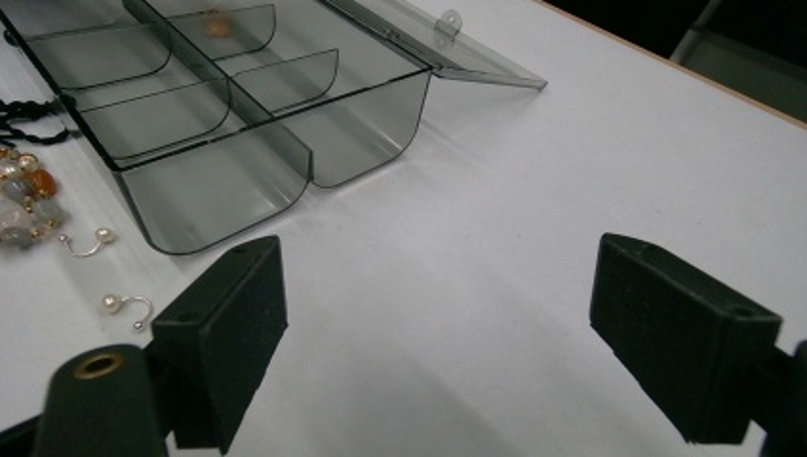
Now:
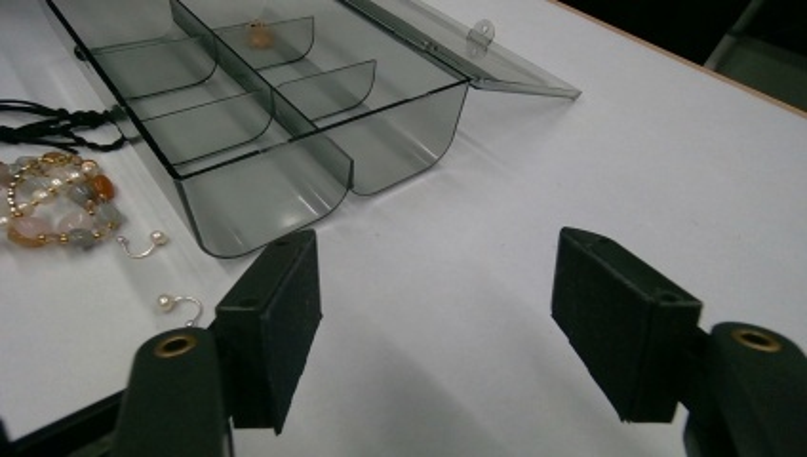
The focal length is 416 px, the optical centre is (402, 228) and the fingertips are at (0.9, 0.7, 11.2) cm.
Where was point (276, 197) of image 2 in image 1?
[231, 190]
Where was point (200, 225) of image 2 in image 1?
[147, 220]
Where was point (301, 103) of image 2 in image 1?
[259, 93]
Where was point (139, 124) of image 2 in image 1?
[76, 114]
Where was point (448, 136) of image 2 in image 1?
[412, 126]
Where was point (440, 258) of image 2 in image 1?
[405, 250]
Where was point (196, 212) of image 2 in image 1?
[142, 207]
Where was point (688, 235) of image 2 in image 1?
[651, 222]
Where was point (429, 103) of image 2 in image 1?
[390, 92]
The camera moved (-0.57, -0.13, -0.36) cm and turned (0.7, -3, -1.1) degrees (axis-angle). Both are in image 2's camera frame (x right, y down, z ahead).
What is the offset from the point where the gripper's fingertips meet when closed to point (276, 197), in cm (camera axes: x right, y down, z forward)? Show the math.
Same point in image 1: (231, 190)
Lens distortion: small
With the camera's turn undone = (231, 190) rotated by (-0.7, 3, 1.1) degrees = (257, 193)
Disparity in x = 257 - 276 = -19 px
Pixels from centre = 257 - 402 = -145 px
Depth = (focal length * move right - pixels from centre * move ahead) / disparity = (416 * (-0.57) - (-145) * (-0.36)) / (-19) = (-237.12 - 52.2) / (-19) = -289.32 / (-19) = 15.2 cm
Right of the camera = (x - centre x) * depth / focal length = (276 - 402) * 15.2 / 416 = -4.6 cm
Down from the camera = (y - centre y) * depth / focal length = (197 - 228) * 15.2 / 416 = -1.1 cm
From the fingertips = (right, down, depth) - fingertips = (-4.6, -1.1, 15.2) - (0.9, 0.7, 11.2) = (-5.5, -1.8, 4.0) cm
Would the fingertips close on that exact spot? no
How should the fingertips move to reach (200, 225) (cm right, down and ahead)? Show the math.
Same point in image 1: (147, 220)
Lens distortion: small
With the camera's turn undone = (147, 220) rotated by (-0.7, 3, 1.1) degrees = (176, 221)
Disparity in x = 176 - 200 = -24 px
Pixels from centre = 176 - 402 = -226 px
Depth = (focal length * move right - pixels from centre * move ahead) / disparity = (416 * (-0.57) - (-226) * (-0.36)) / (-24) = (-237.12 - 81.36) / (-24) = -318.48 / (-24) = 13.3 cm
Right of the camera = (x - centre x) * depth / focal length = (200 - 402) * 13.3 / 416 = -6.5 cm
Down from the camera = (y - centre y) * depth / focal length = (225 - 228) * 13.3 / 416 = -0.1 cm
From the fingertips = (right, down, depth) - fingertips = (-6.5, -0.1, 13.3) - (0.9, 0.7, 11.2) = (-7.4, -0.8, 2.1) cm
Would the fingertips close on that exact spot? no
